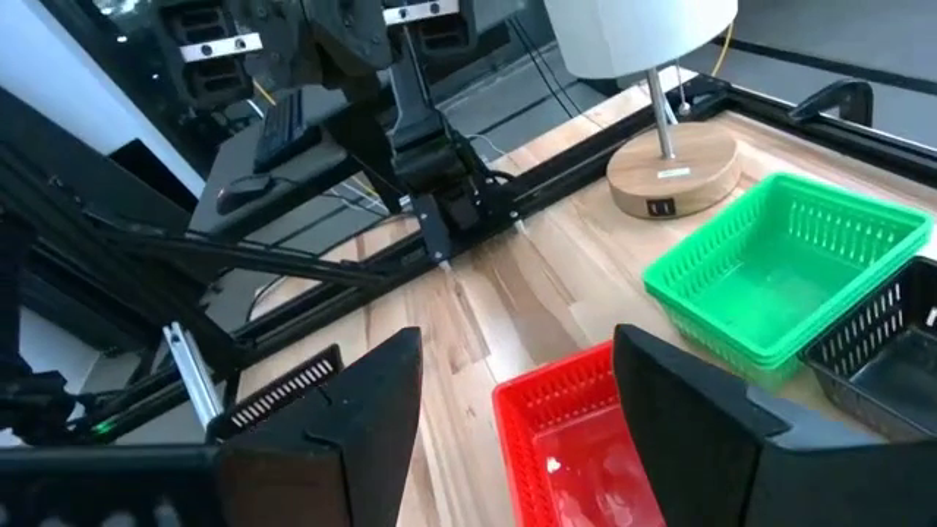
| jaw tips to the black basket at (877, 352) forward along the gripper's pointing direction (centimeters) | 18 |
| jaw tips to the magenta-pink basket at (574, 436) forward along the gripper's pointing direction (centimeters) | 19 |
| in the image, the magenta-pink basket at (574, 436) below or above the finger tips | below |
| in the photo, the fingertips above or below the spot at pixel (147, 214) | below |
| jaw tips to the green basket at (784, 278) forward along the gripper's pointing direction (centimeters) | 26 |
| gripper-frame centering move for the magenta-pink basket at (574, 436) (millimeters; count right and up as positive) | [+64, -194] |
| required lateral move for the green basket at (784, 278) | right |
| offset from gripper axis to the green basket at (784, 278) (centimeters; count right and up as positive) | [+24, -9] |
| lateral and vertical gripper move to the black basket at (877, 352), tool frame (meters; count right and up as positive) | [+0.27, -0.12] |
